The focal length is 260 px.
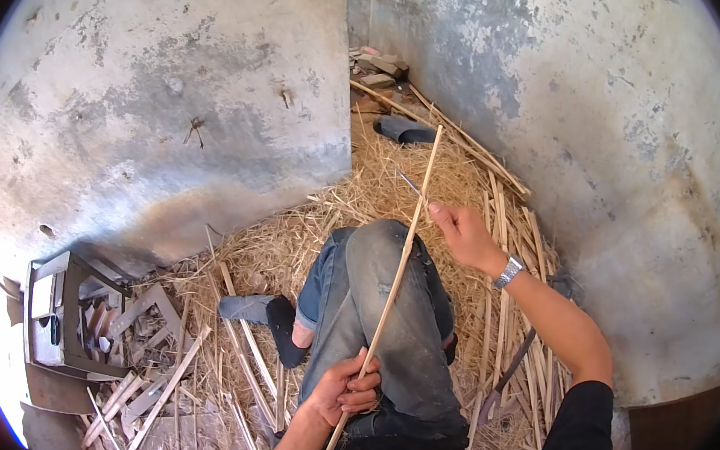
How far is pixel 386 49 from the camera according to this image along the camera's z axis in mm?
1586

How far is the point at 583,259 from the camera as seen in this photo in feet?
2.41

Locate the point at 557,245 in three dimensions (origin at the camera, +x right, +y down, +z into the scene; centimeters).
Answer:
(80.4, 8.8, 85.2)

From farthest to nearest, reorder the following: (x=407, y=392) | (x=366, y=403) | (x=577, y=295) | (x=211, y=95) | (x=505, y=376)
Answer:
(x=577, y=295), (x=505, y=376), (x=211, y=95), (x=407, y=392), (x=366, y=403)

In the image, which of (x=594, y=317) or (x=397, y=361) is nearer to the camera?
(x=397, y=361)

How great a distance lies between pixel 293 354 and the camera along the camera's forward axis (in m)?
0.70

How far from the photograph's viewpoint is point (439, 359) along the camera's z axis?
1.298 ft

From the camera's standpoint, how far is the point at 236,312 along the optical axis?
79.0 centimetres

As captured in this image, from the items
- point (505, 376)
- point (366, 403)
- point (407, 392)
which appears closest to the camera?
point (366, 403)

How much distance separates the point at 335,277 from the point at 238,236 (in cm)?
63.9

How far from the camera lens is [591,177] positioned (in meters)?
0.63

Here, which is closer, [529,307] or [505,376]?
[529,307]

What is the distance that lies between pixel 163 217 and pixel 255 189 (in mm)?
356

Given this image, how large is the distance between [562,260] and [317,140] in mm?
1061

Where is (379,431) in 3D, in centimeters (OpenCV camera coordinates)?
(3.4, 36.8, 36.3)

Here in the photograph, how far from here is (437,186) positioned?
3.281 feet

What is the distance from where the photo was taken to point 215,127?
58.4cm

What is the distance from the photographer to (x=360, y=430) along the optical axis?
14.33 inches

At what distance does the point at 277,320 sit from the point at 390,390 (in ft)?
1.62

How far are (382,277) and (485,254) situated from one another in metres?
0.16

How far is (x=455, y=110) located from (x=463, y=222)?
3.543ft

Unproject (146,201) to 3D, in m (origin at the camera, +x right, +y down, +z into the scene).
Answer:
(-0.681, -0.071, 0.635)
